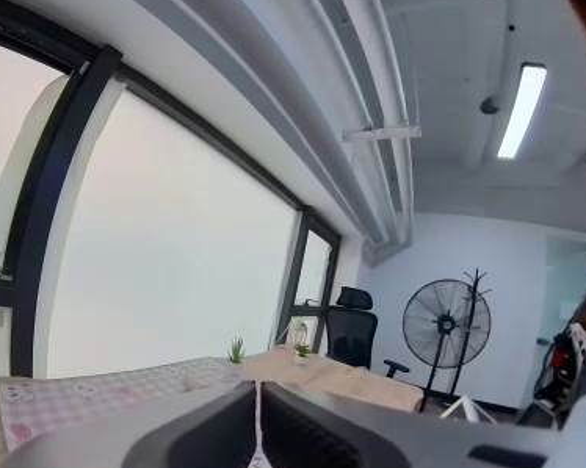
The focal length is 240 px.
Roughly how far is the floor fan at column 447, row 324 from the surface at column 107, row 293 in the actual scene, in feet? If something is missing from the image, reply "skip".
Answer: 8.3
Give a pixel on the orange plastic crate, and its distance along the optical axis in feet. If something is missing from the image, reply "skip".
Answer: skip
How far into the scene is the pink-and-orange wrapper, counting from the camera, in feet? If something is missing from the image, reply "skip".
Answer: skip
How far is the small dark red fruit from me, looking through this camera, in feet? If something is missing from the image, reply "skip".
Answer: skip
